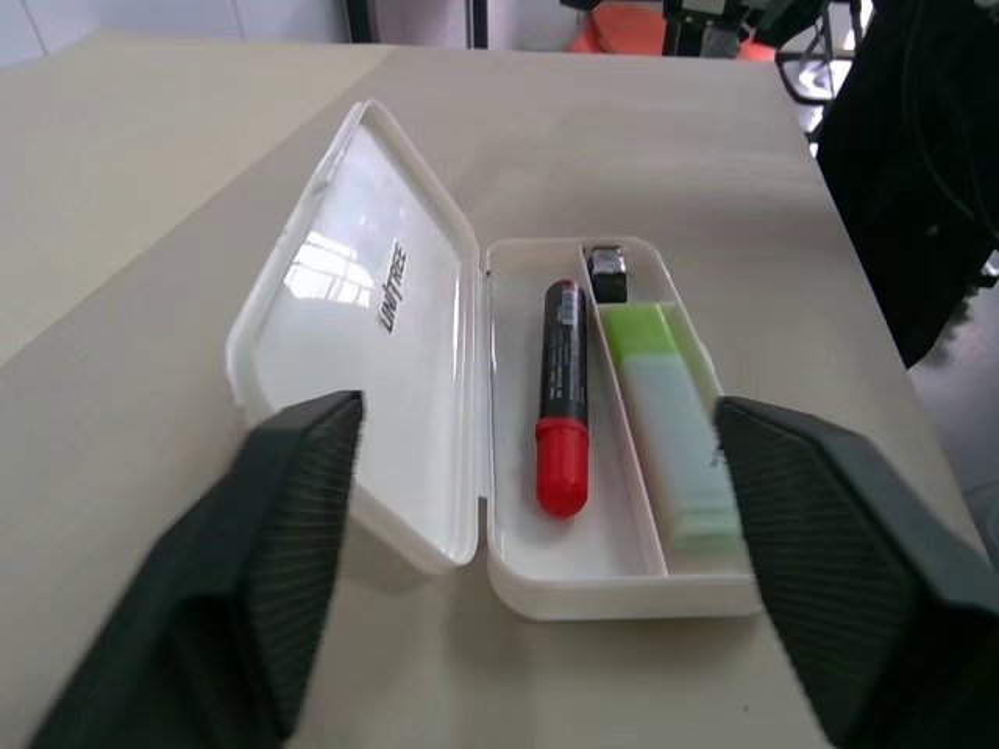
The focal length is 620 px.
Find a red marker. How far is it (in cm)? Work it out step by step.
Pixel: (559, 433)
Opposite edges: (540, 398), (586, 398)
Apparent size = 586 − 540 = 46 px
Actual size ≈ 1.6 cm
Distance from the camera = focal length × actual size / apparent size = 620 × 1.6 / 46 = 21.6 cm
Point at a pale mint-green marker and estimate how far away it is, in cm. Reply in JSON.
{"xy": [689, 482], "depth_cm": 19.3}
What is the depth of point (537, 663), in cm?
15.9
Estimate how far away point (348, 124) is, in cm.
23.4
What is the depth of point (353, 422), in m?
0.101
